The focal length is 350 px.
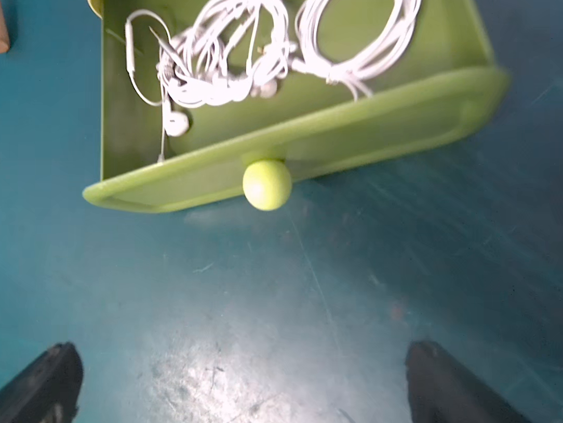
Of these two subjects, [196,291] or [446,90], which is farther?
[196,291]

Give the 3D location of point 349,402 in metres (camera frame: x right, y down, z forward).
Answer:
(0.030, 0.083, 0.182)

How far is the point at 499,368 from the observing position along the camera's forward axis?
6.53 inches

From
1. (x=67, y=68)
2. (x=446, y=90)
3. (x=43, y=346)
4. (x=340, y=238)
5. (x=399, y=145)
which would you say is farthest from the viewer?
(x=67, y=68)

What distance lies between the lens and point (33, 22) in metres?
0.337

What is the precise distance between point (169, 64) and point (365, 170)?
0.486 ft

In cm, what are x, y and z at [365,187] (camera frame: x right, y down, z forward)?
(4.3, -1.3, 19.3)

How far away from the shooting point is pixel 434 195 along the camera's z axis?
182 millimetres

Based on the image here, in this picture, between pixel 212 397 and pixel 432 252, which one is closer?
pixel 432 252

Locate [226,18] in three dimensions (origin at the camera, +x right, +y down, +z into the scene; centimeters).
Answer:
(-3.7, -12.1, 22.0)

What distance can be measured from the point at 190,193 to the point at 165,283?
0.224 feet

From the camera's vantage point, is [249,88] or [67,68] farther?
[67,68]

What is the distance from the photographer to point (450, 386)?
90 millimetres

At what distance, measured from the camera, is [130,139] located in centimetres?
20.5

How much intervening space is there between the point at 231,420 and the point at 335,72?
185 mm

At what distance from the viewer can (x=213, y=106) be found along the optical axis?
0.732 ft

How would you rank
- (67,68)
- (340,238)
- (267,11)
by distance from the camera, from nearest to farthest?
1. (340,238)
2. (267,11)
3. (67,68)

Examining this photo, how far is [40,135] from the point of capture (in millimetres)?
299

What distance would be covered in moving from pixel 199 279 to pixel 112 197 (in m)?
0.075

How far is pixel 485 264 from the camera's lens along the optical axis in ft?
0.564

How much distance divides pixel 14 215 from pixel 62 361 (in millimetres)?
282

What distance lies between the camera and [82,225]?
26.1cm

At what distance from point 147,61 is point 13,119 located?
0.210 metres
